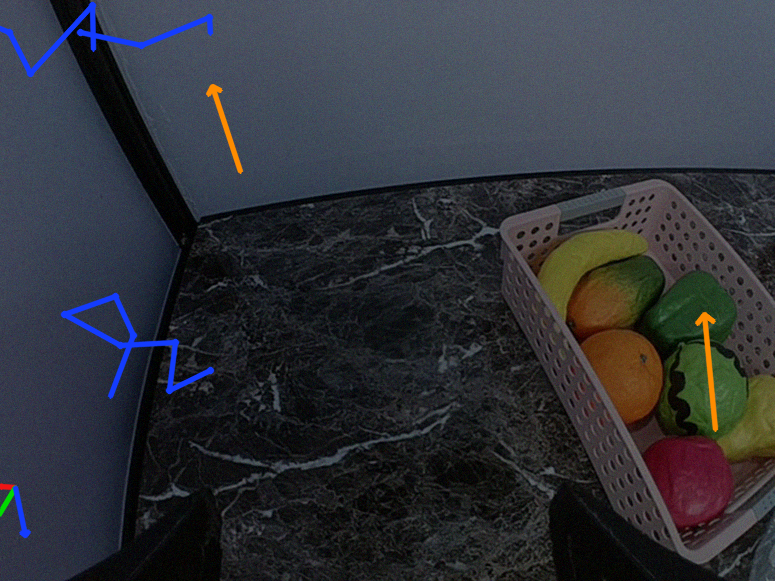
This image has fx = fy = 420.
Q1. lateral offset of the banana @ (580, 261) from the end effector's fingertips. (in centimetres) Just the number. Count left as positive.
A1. -16.3

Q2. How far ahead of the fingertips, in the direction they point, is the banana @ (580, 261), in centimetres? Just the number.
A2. 23.5

